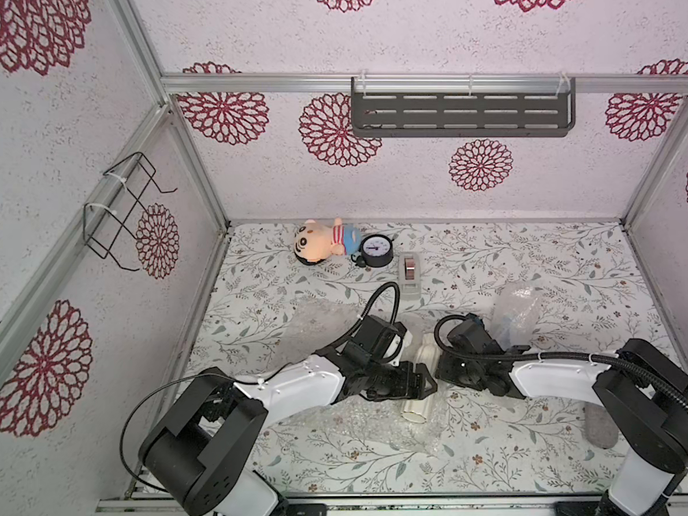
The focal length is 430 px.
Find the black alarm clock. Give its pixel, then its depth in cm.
(375, 250), 114.0 cm
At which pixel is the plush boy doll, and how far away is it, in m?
(313, 243), 1.083 m
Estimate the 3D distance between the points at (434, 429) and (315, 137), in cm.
74.0
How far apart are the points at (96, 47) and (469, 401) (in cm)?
97.7
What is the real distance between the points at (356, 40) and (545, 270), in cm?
71.3
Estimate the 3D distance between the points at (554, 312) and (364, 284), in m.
0.476
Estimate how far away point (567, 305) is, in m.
1.062
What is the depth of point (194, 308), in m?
1.109
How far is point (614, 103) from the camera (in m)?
1.007
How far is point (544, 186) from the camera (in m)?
1.200
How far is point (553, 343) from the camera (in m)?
0.988
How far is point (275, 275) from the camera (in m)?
1.118
